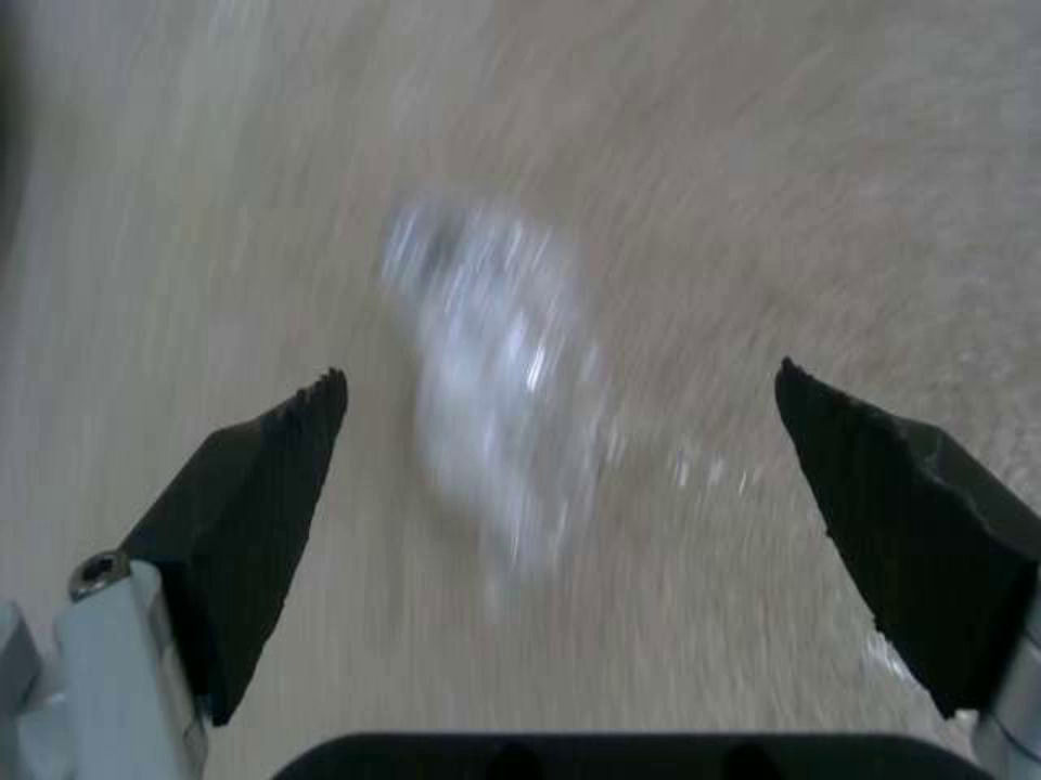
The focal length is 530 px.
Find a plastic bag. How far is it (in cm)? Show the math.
Location: (483, 285)
Endpoints: (417, 398), (599, 362)
Apparent span = √((599 − 417)² + (398 − 362)²) = 186 px
Physical span ≈ 9.3 cm
Distance = focal length × physical span / apparent span = 530 × 9.3 / 186 = 26.5 cm
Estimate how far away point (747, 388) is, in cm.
23.5
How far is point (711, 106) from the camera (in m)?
0.242
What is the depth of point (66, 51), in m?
0.334
